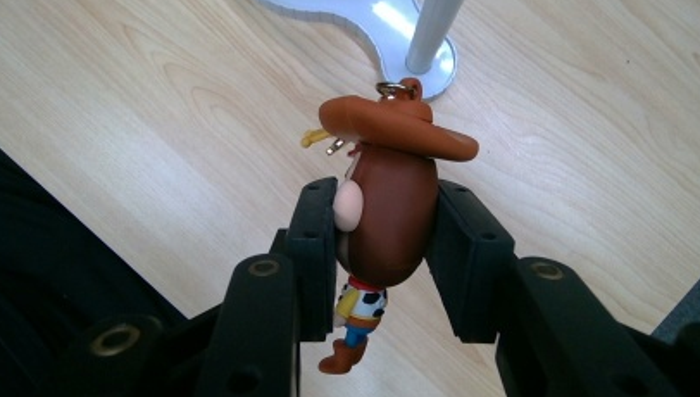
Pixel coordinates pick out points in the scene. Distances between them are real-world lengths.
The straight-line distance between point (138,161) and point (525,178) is 30.8 cm.
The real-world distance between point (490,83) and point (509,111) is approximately 2.7 cm.
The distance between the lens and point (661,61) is 29.4 cm.
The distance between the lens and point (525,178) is 29.5 cm.
